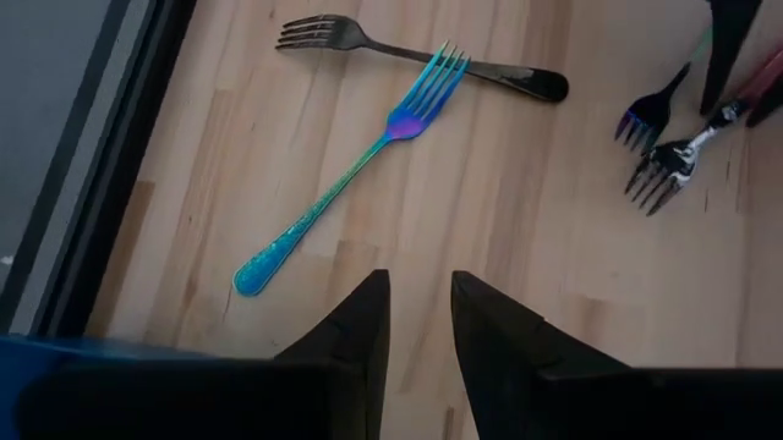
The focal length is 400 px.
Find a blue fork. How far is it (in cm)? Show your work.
Position in the image: (417, 110)
Opposite edges: (245, 295), (463, 55)
Span in pixels = sqrt((463 - 245)^2 + (295 - 55)^2) = 324 px
Real span ≈ 21.1 cm
Depth = focal length * real span / span in pixels = 400 * 21.1 / 324 = 26.0 cm
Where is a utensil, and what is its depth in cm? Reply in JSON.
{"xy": [327, 31], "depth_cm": 27.0}
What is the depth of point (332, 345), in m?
0.064
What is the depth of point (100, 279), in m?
0.265
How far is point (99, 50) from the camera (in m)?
0.291
